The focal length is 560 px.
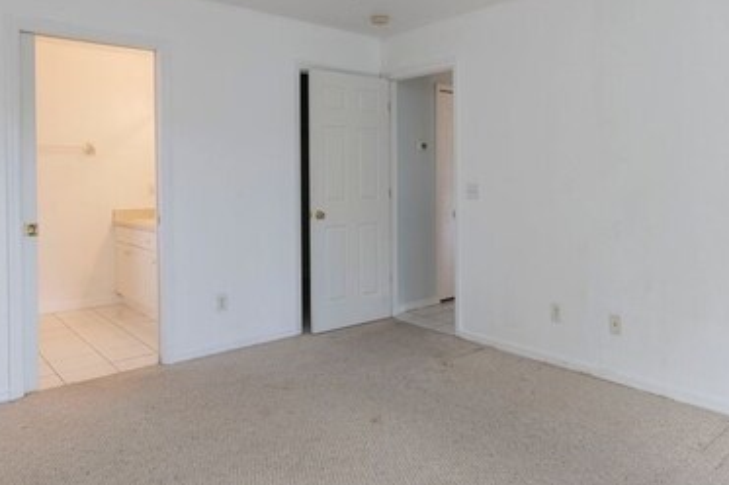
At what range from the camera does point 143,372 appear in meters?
3.78

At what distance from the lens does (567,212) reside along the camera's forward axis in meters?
3.55

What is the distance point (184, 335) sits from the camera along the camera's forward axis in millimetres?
3941

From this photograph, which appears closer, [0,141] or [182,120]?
[0,141]

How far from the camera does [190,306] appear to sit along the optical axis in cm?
395

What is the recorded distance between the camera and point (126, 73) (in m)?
5.59

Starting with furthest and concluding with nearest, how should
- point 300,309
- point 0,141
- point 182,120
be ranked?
point 300,309, point 182,120, point 0,141

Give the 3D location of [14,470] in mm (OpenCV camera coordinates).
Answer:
(-1484, 953, 2600)

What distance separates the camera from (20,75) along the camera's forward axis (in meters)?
3.20

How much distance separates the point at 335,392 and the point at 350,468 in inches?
33.8

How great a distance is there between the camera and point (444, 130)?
5.33 m

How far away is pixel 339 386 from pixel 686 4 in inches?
115

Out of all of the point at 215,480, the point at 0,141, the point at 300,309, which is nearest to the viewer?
the point at 215,480

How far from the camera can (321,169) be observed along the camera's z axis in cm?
446

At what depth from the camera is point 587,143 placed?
3398 millimetres

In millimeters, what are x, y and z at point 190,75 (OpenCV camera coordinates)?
(-1180, -1151, 3783)

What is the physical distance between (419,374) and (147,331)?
2402mm

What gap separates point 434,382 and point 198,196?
1.99 metres

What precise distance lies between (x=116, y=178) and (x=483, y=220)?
373 centimetres

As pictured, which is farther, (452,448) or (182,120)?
(182,120)

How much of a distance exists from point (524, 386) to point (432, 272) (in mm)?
2089

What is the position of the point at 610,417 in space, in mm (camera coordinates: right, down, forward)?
(1273, 886, 2935)

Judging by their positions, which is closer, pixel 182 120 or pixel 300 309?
pixel 182 120
